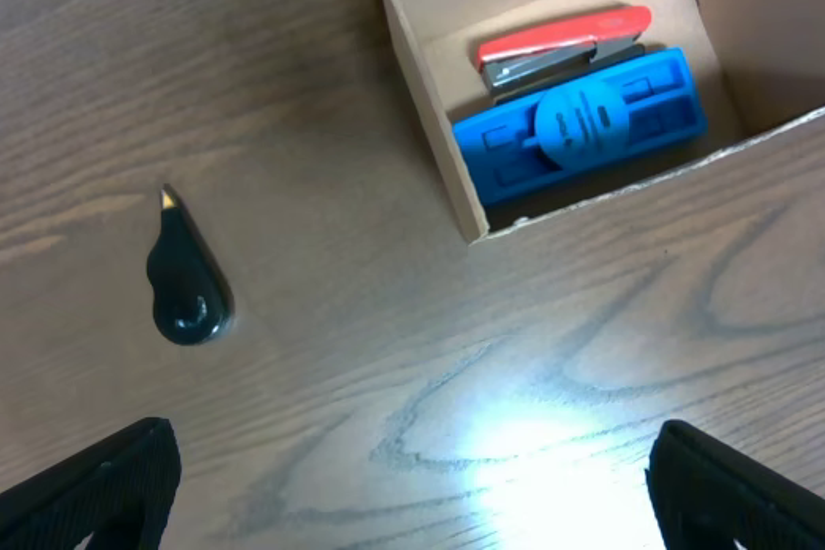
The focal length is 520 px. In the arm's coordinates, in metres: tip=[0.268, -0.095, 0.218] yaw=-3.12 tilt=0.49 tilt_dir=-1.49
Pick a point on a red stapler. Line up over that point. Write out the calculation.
Red stapler: pixel (539, 57)
Where the gripper would land: (418, 332)
Error right in the image ≈ 0.072 m
Error up in the image ≈ 0.164 m
Image right, in the arm's axes = (cos(yaw), sin(yaw)) = (cos(-3.12), sin(-3.12)) = (-1.000, -0.022)
Image up, in the arm's axes = (-sin(yaw), cos(yaw)) = (0.022, -1.000)
Move = error right * image right + error up * image up = 0.072 * (-1.000, -0.022) + 0.164 * (0.022, -1.000) = (-0.068, -0.166) m
Goal = tip + move = (0.268, -0.095) + (-0.068, -0.166) = (0.200, -0.261) m
Length of the move = sqrt((-0.068)^2 + (-0.166)^2) = 0.179 m
Lined up already (within 0.02 m)? 0.179 >= 0.02, so no
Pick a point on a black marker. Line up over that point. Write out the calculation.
Black marker: pixel (188, 286)
Where the gripper would land: (418, 332)
Error right in the image ≈ -0.138 m
Error up in the image ≈ 0.028 m
Image right, in the arm's axes = (cos(yaw), sin(yaw)) = (cos(-3.12), sin(-3.12)) = (-1.000, -0.022)
Image up, in the arm's axes = (-sin(yaw), cos(yaw)) = (0.022, -1.000)
Move = error right * image right + error up * image up = -0.138 * (-1.000, -0.022) + 0.028 * (0.022, -1.000) = (0.139, -0.025) m
Goal = tip + move = (0.268, -0.095) + (0.139, -0.025) = (0.407, -0.120) m
Length of the move = sqrt(0.139^2 + (-0.025)^2) = 0.141 m
Lined up already (within 0.02 m)? 0.141 >= 0.02, so no
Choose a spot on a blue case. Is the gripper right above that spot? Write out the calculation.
Blue case: pixel (620, 113)
Where the gripper would land: (418, 332)
Error right in the image ≈ 0.115 m
Error up in the image ≈ 0.129 m
Image right, in the arm's axes = (cos(yaw), sin(yaw)) = (cos(-3.12), sin(-3.12)) = (-1.000, -0.022)
Image up, in the arm's axes = (-sin(yaw), cos(yaw)) = (0.022, -1.000)
Move = error right * image right + error up * image up = 0.115 * (-1.000, -0.022) + 0.129 * (0.022, -1.000) = (-0.112, -0.132) m
Goal = tip + move = (0.268, -0.095) + (-0.112, -0.132) = (0.156, -0.227) m
Length of the move = sqrt((-0.112)^2 + (-0.132)^2) = 0.173 m
Lined up (within 0.02 m)? 0.173 >= 0.02, so no
